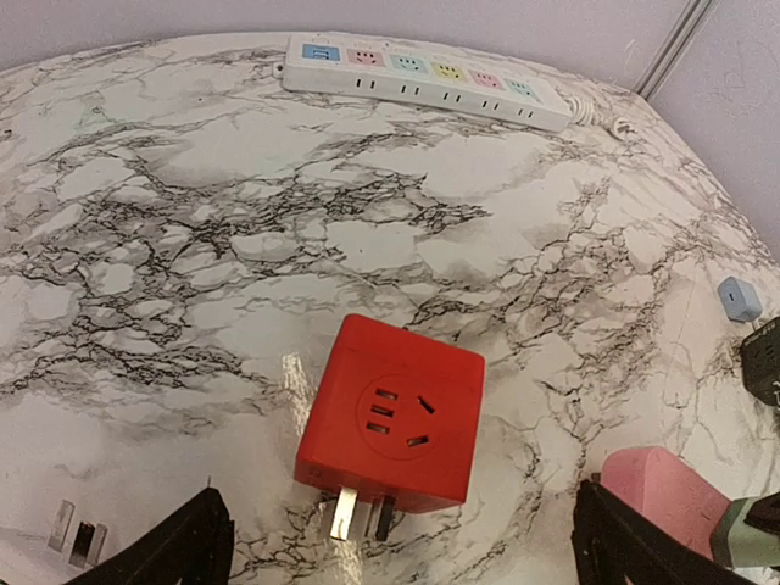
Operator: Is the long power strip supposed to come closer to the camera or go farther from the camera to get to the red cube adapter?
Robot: closer
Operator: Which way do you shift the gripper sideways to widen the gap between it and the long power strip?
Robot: right
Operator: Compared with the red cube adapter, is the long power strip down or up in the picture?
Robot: up
